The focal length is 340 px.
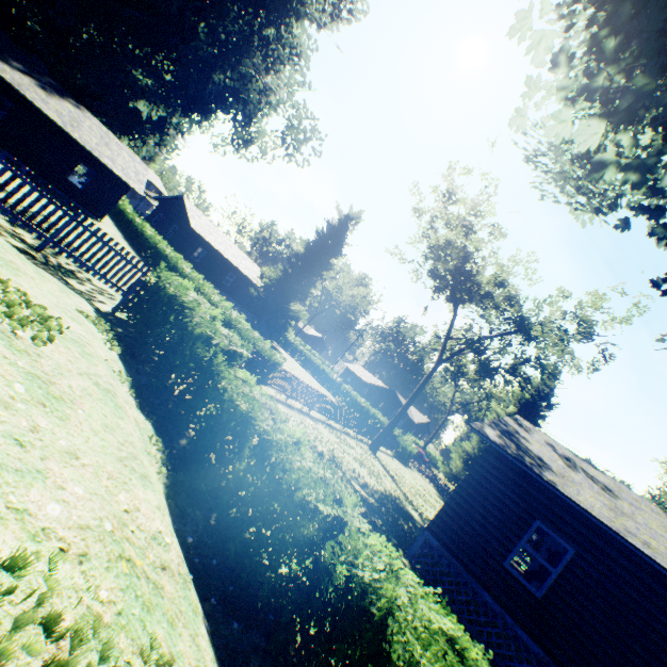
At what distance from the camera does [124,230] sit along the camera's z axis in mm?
31317

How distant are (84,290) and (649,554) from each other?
16.3 meters

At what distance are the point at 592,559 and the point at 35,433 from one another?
12.2 m

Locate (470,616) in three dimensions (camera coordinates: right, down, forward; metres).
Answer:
(3.81, 7.89, 9.57)

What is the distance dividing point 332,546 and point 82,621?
10.9ft

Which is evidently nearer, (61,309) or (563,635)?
(61,309)

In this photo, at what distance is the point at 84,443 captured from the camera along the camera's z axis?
3.07 meters

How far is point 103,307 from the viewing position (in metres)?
10.4

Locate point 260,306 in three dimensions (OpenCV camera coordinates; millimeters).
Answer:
(-8855, -3288, 41219)

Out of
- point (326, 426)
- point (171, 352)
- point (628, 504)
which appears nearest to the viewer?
point (171, 352)

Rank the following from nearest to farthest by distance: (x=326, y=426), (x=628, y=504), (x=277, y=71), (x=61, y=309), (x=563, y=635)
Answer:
(x=61, y=309)
(x=563, y=635)
(x=628, y=504)
(x=277, y=71)
(x=326, y=426)

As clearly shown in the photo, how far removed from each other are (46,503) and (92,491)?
1.73ft

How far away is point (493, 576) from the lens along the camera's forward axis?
9651mm

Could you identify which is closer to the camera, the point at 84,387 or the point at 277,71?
the point at 84,387

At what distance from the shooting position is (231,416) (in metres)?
6.21

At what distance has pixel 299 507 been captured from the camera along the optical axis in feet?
15.4

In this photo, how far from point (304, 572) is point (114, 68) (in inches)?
1010

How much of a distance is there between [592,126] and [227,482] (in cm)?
859

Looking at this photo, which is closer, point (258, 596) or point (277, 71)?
point (258, 596)

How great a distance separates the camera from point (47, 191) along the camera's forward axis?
830 centimetres

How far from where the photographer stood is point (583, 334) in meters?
24.4

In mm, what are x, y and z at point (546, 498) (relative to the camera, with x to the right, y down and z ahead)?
(6124, 4746, 9902)

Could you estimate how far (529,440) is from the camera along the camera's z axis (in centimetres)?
1223
